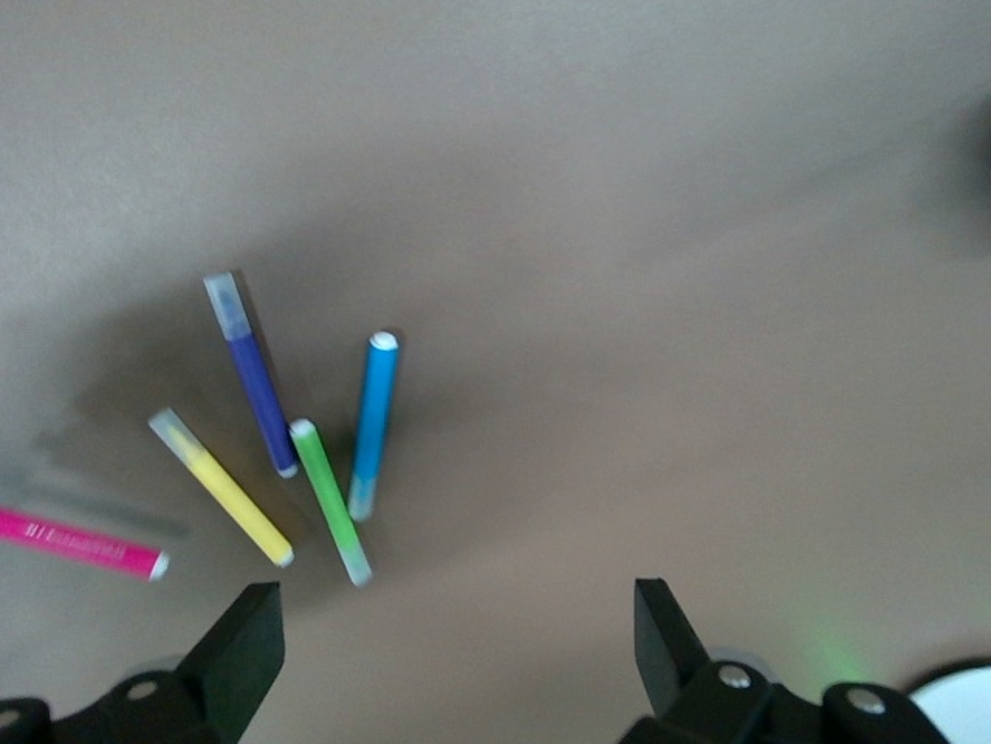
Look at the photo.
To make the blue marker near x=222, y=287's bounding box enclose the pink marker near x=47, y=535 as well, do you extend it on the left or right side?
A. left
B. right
A.
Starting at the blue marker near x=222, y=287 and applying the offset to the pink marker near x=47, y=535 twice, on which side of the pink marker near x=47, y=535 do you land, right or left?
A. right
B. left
B.
